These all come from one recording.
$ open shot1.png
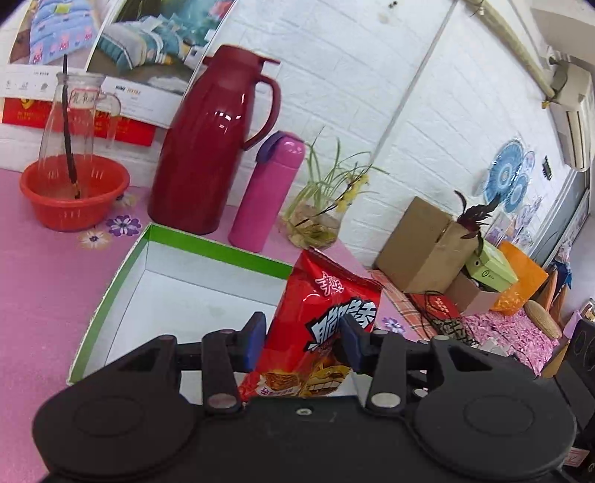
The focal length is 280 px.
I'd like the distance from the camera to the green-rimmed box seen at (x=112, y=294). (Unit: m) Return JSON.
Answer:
{"answer_m": 0.185}
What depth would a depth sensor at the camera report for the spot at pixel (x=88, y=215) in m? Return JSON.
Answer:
{"answer_m": 0.279}
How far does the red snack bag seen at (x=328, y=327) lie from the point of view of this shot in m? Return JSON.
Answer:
{"answer_m": 0.140}
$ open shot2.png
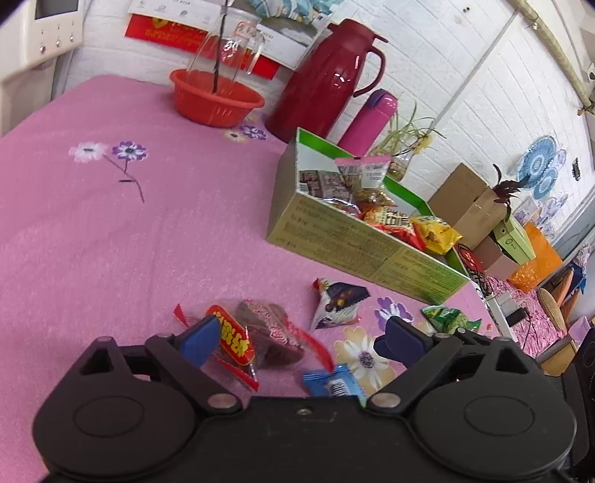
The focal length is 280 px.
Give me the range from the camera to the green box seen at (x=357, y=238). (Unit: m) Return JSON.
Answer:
{"answer_m": 0.283}
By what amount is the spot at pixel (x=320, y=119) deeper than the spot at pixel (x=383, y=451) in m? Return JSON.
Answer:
{"answer_m": 0.467}
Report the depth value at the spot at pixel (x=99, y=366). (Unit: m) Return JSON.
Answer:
{"answer_m": 0.071}
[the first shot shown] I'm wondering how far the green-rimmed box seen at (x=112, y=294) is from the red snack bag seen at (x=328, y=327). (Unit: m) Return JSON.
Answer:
{"answer_m": 0.175}
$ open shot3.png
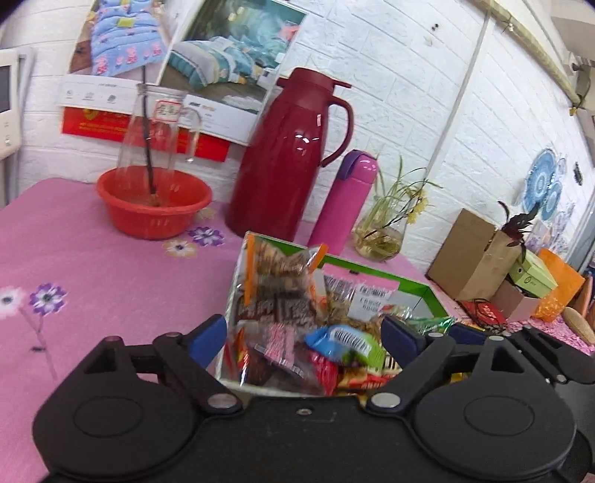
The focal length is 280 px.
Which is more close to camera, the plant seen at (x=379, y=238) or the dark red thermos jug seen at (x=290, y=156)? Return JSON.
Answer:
{"answer": "dark red thermos jug"}
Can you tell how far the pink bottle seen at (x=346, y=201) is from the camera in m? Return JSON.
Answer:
{"answer_m": 0.435}
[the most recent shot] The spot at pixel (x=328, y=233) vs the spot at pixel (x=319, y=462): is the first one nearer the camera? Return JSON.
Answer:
{"answer": false}
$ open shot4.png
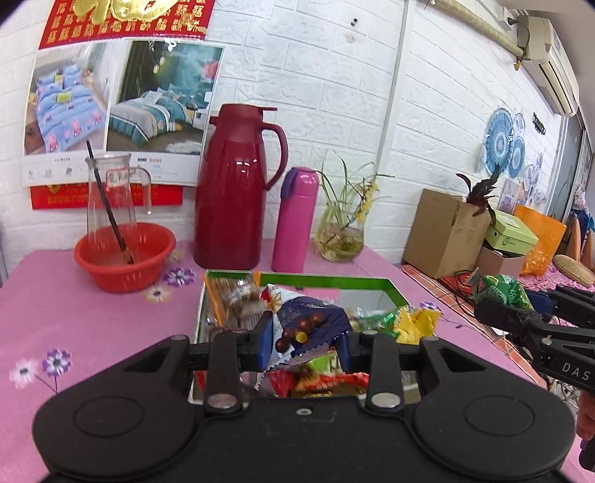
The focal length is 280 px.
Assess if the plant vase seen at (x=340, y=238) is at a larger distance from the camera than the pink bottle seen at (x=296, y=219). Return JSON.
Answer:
{"answer": true}
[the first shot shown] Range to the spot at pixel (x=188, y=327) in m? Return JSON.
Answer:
{"answer_m": 0.269}
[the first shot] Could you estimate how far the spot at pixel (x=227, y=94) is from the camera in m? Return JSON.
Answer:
{"answer_m": 0.335}
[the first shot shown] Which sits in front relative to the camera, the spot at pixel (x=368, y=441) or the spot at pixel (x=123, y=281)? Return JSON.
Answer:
{"answer": "spot at pixel (x=368, y=441)"}
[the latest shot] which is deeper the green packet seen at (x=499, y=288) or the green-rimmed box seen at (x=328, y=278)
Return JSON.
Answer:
{"answer": "green-rimmed box"}
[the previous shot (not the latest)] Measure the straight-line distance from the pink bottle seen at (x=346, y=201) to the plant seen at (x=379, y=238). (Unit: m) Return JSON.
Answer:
{"answer_m": 0.159}
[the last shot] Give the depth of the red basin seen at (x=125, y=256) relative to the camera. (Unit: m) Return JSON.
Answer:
{"answer_m": 0.397}
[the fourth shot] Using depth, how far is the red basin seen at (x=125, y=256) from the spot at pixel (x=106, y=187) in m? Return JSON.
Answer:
{"answer_m": 0.126}
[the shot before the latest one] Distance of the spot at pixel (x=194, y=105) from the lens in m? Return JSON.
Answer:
{"answer_m": 0.396}
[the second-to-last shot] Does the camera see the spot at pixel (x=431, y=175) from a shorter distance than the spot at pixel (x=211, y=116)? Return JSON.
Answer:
{"answer": false}
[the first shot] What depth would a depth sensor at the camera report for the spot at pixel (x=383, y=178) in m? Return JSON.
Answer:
{"answer_m": 0.671}
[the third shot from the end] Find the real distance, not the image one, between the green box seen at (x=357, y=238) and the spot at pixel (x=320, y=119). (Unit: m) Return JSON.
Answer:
{"answer_m": 0.344}
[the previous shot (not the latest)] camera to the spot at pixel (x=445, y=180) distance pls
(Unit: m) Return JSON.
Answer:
{"answer_m": 0.667}
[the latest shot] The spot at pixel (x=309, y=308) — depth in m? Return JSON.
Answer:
{"answer_m": 0.138}
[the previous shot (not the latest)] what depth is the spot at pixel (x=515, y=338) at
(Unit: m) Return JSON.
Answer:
{"answer_m": 0.151}
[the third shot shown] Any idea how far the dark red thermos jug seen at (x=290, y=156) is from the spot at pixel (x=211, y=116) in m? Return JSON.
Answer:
{"answer_m": 0.164}
